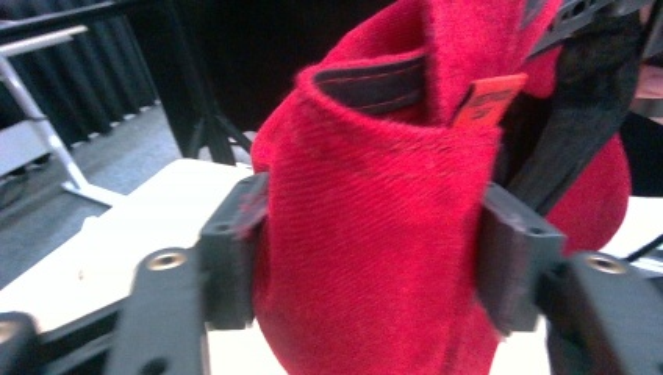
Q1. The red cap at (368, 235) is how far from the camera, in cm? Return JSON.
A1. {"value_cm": 9.0}

